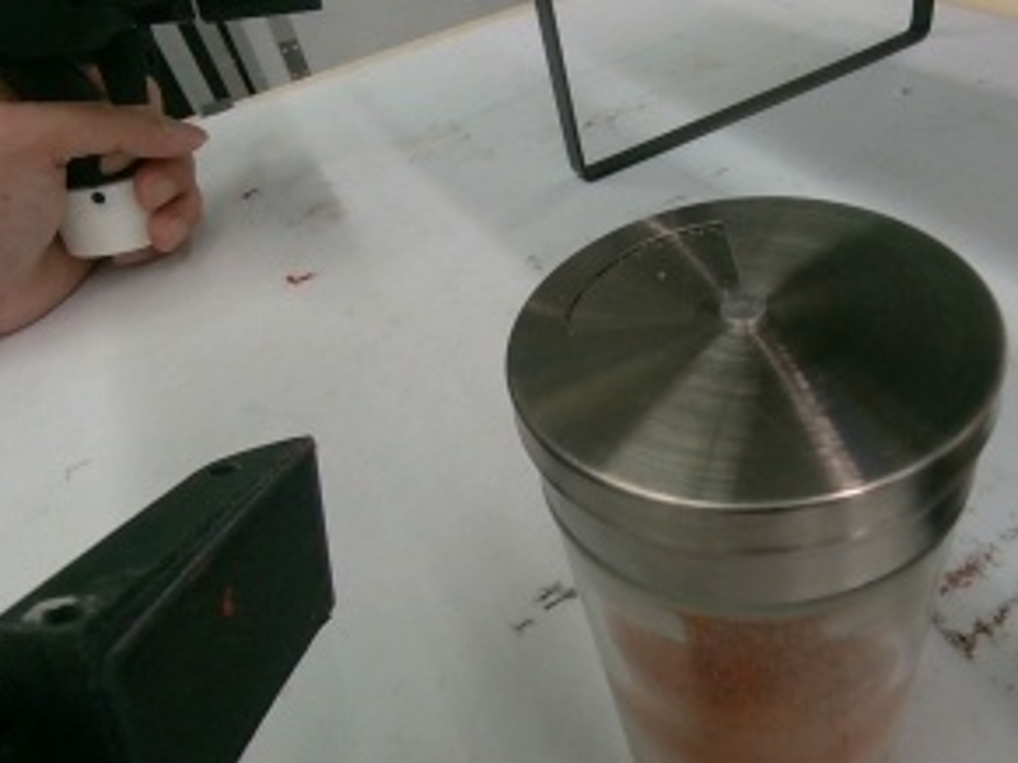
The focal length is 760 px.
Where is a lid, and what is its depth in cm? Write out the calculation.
Position in the image: (757, 355)
Edge pixels: (515, 399), (991, 399)
Size in the image = 991 − 515 = 476 px
Actual size ≈ 4.2 cm
Distance = focal length × actual size ÷ size in the image = 760 × 4.2 ÷ 476 = 6.7 cm
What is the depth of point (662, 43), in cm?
42.3
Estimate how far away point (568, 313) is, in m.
0.08
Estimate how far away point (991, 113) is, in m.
0.31
